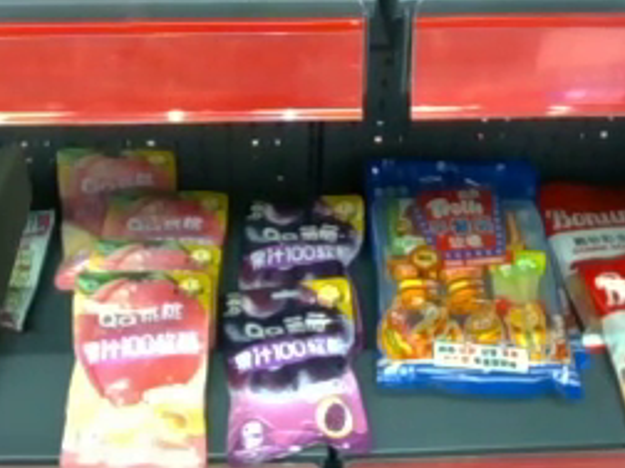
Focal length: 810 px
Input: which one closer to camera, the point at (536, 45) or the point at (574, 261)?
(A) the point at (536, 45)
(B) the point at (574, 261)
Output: (A)
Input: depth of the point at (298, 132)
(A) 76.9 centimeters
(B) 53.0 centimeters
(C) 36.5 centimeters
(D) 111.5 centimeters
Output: (A)
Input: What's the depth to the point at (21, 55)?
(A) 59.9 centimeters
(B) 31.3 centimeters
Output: (B)
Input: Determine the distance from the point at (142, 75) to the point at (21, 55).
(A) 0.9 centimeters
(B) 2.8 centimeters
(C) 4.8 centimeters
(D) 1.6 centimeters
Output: (C)
